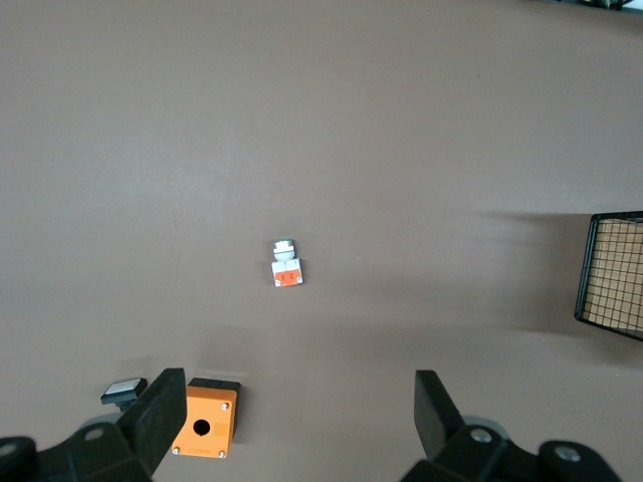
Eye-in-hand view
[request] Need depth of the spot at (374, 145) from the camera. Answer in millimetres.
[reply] 552 millimetres.
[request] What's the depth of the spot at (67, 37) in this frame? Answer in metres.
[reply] 0.531 metres.
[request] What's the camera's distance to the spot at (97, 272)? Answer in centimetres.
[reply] 54.7 centimetres.
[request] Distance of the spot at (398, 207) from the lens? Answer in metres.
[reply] 0.557 metres.
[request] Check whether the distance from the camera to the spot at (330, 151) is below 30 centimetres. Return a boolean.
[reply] False
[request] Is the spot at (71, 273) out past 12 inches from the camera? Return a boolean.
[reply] True
